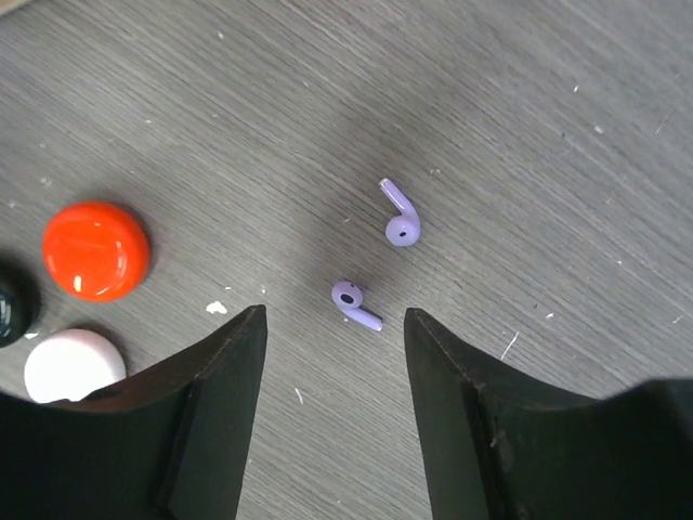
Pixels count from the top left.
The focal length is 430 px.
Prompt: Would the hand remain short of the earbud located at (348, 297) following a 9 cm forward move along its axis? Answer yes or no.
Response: No

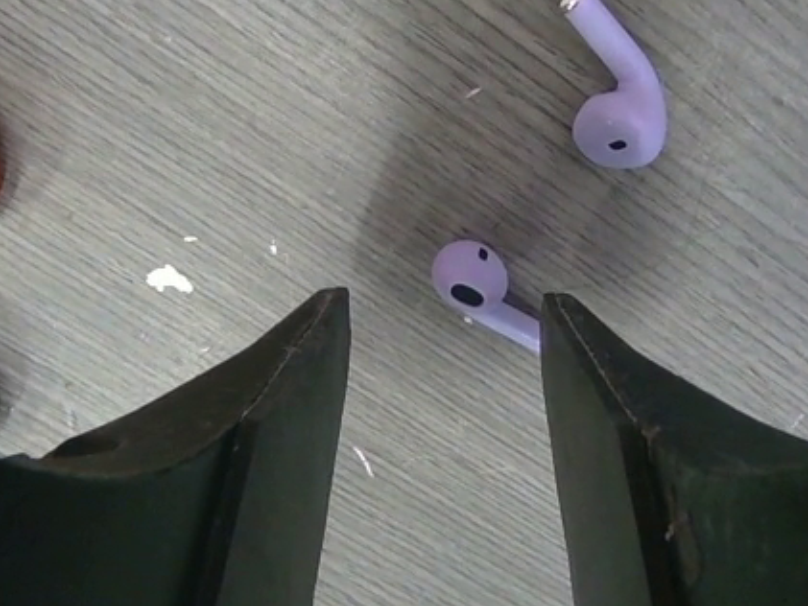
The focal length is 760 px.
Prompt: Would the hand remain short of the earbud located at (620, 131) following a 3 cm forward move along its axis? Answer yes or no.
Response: No

